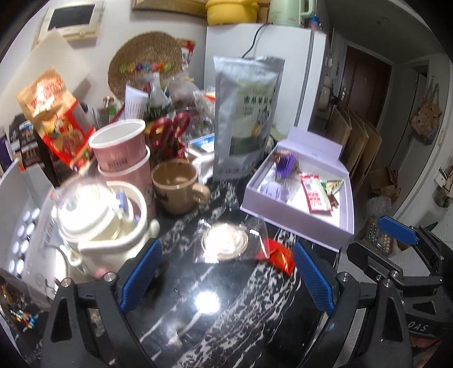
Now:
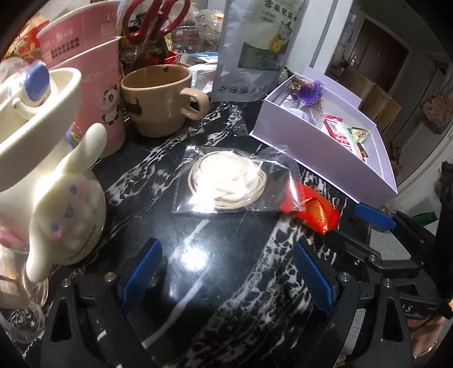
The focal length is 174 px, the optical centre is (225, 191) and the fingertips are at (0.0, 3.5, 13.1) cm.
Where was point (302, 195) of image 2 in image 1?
[269, 249]
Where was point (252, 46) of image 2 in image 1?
[238, 138]
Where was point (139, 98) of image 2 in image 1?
[166, 192]
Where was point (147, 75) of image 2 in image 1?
[167, 169]
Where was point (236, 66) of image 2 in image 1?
[228, 155]
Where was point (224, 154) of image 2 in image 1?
[222, 226]
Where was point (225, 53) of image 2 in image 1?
[219, 147]
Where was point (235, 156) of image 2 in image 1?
[229, 227]
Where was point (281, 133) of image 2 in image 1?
[260, 208]
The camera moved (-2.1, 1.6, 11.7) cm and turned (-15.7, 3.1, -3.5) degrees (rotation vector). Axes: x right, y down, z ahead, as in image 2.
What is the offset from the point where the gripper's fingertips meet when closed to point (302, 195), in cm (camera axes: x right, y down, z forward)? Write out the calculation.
In image 1: (269, 249)
Lens distortion: small
Corrected for the turn = (269, 249) rotated by (15.7, -3.1, 3.5) degrees = (255, 201)
Parallax in x = 255 - 302 = -47 px
Pixels from centre = 255 - 225 = 30 px
Depth = (focal length · move right - pixels from centre · move ahead) / parallax = (174 · (-2.1) - 30 · 11.7) / (-47) = (-365.4 - 351) / (-47) = -716.4 / (-47) = 15.2 cm
Right of the camera ≈ 7.2 cm
Down from the camera ≈ 0.4 cm
From the fingertips = (right, down, depth) - fingertips = (7.2, 0.4, 15.2) - (0.0, 3.5, 13.1) = (7.2, -3.1, 2.1) cm
Between the fingers? no
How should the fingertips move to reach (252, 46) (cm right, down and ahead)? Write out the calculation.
In image 1: (238, 138)
Lens distortion: too large to triangulate
Depth ≈ 18.8 cm
Right of the camera ≈ 3.9 cm
Down from the camera ≈ -21.3 cm
From the fingertips = (right, down, depth) - fingertips = (3.9, -21.3, 18.8) - (0.0, 3.5, 13.1) = (3.9, -24.8, 5.7) cm
Between the fingers? no
